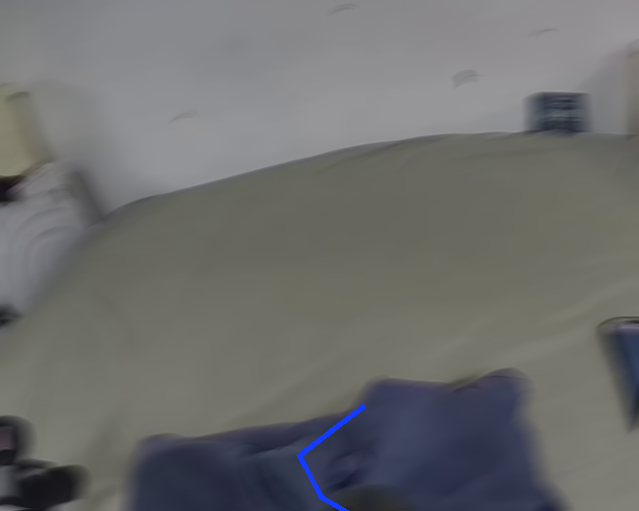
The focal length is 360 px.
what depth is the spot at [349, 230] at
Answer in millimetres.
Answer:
635 mm
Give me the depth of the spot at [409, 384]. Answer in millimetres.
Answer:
275 mm
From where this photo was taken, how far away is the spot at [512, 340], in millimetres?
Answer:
342 mm
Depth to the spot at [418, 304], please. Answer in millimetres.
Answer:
428 mm
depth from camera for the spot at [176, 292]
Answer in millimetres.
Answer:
628 mm
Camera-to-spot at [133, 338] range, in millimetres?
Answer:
546 mm
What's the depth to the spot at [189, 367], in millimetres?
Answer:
447 mm
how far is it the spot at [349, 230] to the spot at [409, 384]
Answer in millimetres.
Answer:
391 mm
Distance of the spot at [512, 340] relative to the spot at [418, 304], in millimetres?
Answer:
125 mm
